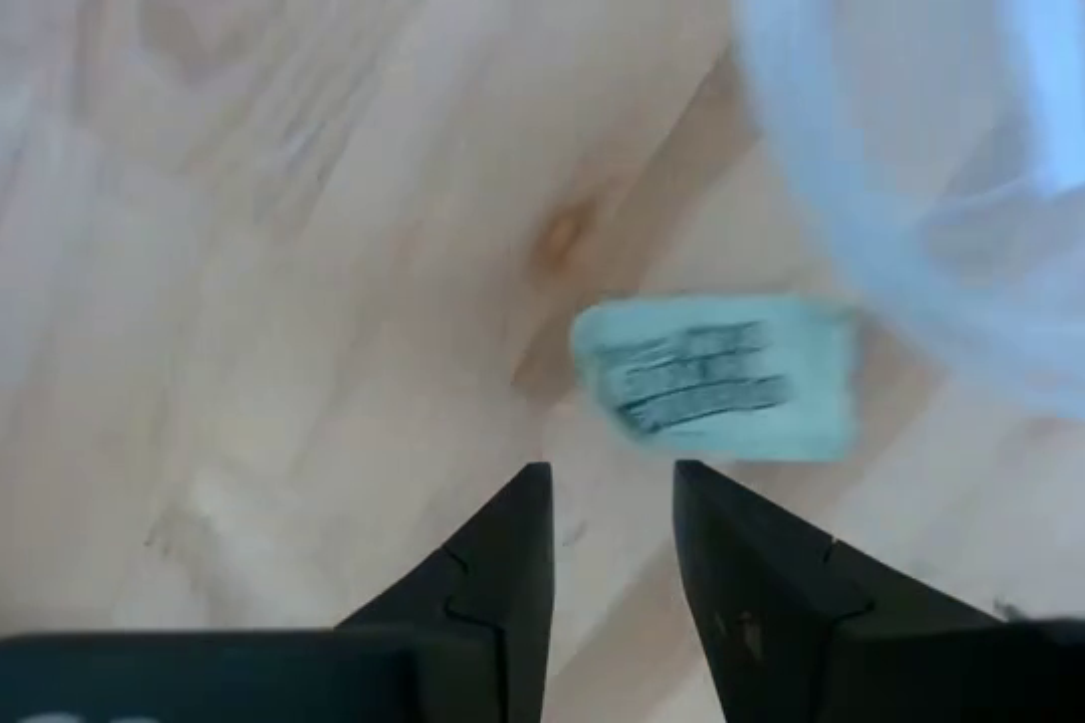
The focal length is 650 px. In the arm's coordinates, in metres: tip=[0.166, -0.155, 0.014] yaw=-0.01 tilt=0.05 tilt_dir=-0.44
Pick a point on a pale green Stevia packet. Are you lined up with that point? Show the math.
Pale green Stevia packet: pixel (716, 376)
Spot straight below the gripper: (595, 429)
Offset right in the image: about 0.022 m
Offset up in the image: about 0.012 m
Image right, in the arm's axes = (cos(yaw), sin(yaw)) = (cos(-0.01), sin(-0.01)) = (1.000, -0.010)
Image up, in the arm's axes = (-sin(yaw), cos(yaw)) = (0.010, 1.000)
Move = offset right * image right + offset up * image up = 0.022 * (1.000, -0.010) + 0.012 * (0.010, 1.000) = (0.022, 0.012) m
Target = tip + move = (0.166, -0.155) + (0.022, 0.012) = (0.188, -0.143) m
Distance to move = sqrt(0.022^2 + 0.012^2) = 0.025 m
Lined up (within 0.02 m)? 0.025 >= 0.02, so no
